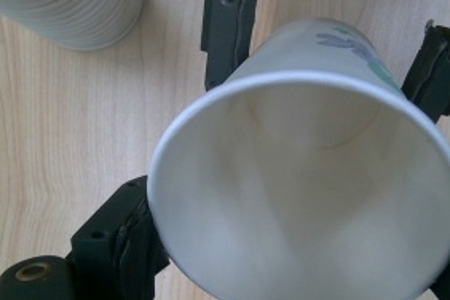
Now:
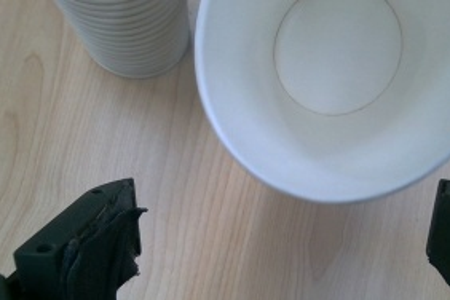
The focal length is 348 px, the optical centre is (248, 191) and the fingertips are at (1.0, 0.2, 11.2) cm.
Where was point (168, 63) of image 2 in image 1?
[126, 25]
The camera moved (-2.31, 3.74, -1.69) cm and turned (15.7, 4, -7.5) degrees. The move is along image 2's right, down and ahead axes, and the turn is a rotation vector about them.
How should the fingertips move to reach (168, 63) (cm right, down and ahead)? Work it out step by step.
In image 1: (126, 25)
Lens distortion: small
Without the rotation = (126, 25) rotated by (-15.7, -4, 7.5) degrees = (126, 114)
Shift in y = 114 − 63 = 51 px
Pixels from centre = 114 − 191 = -77 px
Depth = (focal length × move down − pixels from centre × move ahead) ÷ shift = (348 × 3.74 − (-77) × (-1.69)) ÷ 51 = (1301.52 − 130.13) ÷ 51 = 1171.39 ÷ 51 = 23.0 cm
Right of the camera = (x − centre x) × depth ÷ focal length = (168 − 248) × 23.0 ÷ 348 = -5.3 cm
Down from the camera = (y − centre y) × depth ÷ focal length = (63 − 191) × 23.0 ÷ 348 = -8.5 cm
From the fingertips = (right, down, depth) − fingertips = (-5.3, -8.5, 23.0) − (1.0, 0.2, 11.2) = (-6.3, -8.7, 11.8) cm
Would the fingertips close on that exact spot? no
